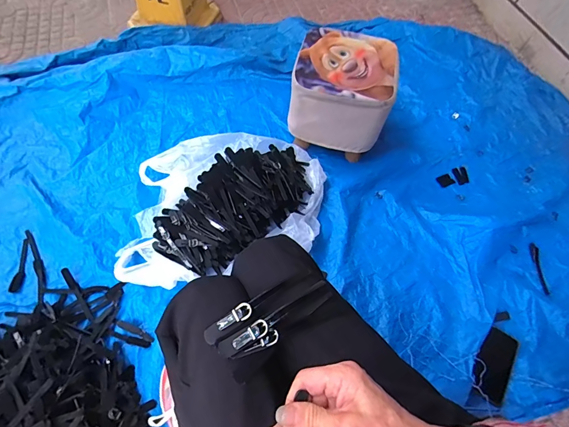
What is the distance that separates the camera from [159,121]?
1110 mm

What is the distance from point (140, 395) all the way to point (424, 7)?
175.0cm

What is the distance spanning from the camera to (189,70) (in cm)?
115.8

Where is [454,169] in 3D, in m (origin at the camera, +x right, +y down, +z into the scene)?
(0.521, -0.134, 1.066)

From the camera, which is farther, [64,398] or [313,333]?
[64,398]

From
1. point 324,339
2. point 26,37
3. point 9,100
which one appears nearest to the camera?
point 324,339

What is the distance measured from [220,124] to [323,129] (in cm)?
35.9

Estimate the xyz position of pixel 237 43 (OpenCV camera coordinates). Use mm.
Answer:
(-177, -639, 1307)

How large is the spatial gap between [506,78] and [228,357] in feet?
4.524

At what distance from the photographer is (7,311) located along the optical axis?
0.789m

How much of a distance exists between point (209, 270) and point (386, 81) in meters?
0.633

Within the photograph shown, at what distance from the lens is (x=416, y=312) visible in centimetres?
83.9

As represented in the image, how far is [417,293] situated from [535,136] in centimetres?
74.1

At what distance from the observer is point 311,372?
28.5 cm

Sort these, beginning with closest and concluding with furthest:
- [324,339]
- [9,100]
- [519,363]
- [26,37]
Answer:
[324,339] → [519,363] → [9,100] → [26,37]

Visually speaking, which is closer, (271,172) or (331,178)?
(271,172)

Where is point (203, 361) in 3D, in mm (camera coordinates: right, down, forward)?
(-89, 162, 381)

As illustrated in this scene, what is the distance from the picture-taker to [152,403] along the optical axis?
713mm

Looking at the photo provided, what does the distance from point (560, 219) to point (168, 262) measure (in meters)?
1.094

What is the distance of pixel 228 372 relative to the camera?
1.195 ft

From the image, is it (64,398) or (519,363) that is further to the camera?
(519,363)

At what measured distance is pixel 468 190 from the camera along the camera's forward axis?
103.4 centimetres

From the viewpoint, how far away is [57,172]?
99.0 cm
